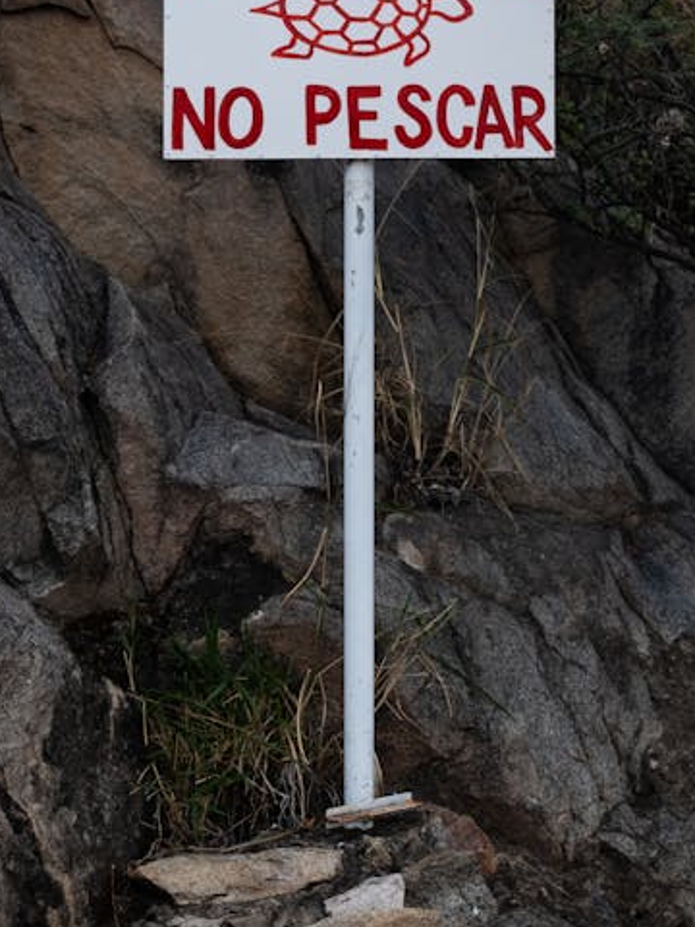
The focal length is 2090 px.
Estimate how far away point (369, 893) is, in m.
4.352
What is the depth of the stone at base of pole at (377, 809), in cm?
460.9
